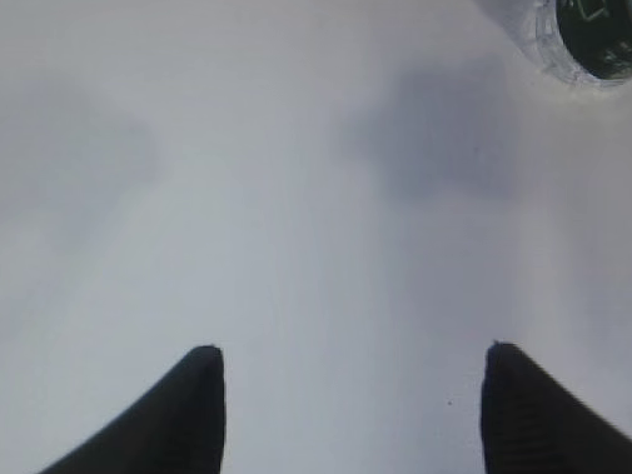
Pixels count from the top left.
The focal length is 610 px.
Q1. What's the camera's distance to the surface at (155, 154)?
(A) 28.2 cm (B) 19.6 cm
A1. (A) 28.2 cm

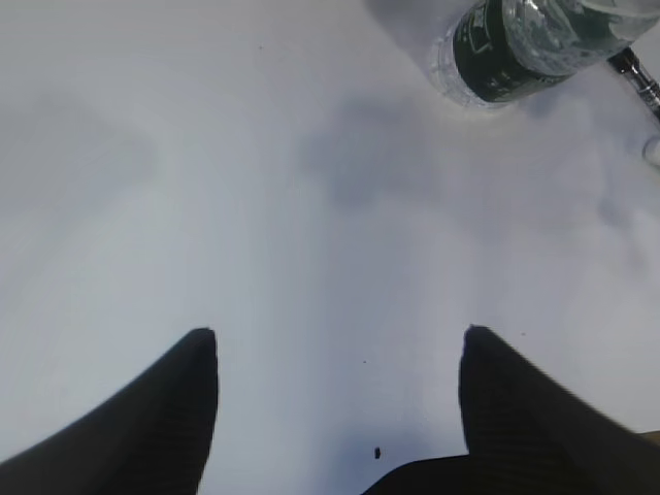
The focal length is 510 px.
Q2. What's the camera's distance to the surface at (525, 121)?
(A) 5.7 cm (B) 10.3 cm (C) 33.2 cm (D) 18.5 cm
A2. (C) 33.2 cm

